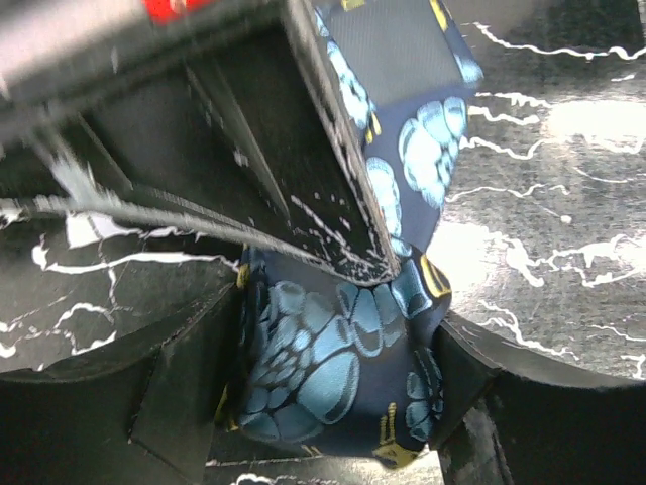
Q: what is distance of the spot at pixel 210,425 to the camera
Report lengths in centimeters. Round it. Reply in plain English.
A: Along the camera's viewing axis, the spot at pixel 210,425 is 12 cm out.
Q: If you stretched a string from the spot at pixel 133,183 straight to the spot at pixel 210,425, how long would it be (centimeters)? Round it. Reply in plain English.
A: The spot at pixel 133,183 and the spot at pixel 210,425 sit about 8 cm from each other.
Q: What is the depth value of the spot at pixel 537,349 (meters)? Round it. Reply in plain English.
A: From the viewpoint of this photo, the spot at pixel 537,349 is 0.17 m away.
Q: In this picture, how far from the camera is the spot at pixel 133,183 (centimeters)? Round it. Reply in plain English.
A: The z-distance from the camera to the spot at pixel 133,183 is 9 cm.
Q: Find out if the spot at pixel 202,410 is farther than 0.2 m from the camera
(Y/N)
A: N
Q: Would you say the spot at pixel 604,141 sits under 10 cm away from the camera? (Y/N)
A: N
